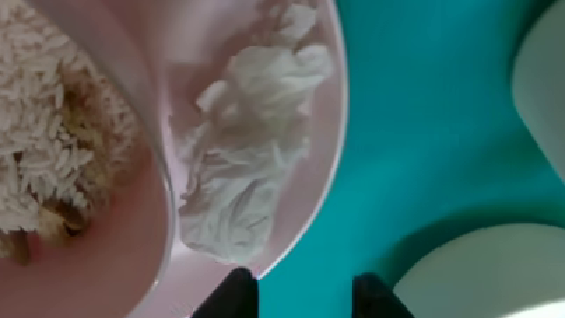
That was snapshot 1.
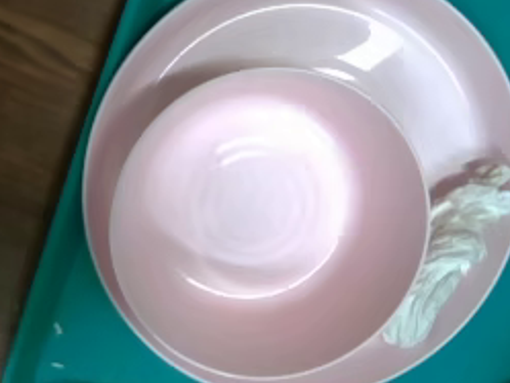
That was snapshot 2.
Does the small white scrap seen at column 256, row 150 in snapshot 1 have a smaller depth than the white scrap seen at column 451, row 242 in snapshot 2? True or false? True.
